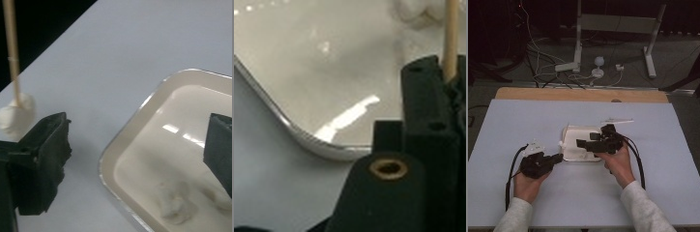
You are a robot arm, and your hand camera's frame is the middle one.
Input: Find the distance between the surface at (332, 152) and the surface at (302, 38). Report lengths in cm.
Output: Roughly 6.6 centimeters in a straight line.
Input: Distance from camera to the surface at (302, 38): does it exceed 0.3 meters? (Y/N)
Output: N
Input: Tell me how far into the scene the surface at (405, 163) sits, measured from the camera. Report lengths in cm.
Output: Maybe 7.5 centimeters.
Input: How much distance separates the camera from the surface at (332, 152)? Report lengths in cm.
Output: 16.2 centimeters.
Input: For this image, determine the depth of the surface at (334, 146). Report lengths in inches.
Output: About 6.3 inches from the camera.
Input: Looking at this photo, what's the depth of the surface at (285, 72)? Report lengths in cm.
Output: The surface at (285, 72) sits about 19.3 centimeters away.
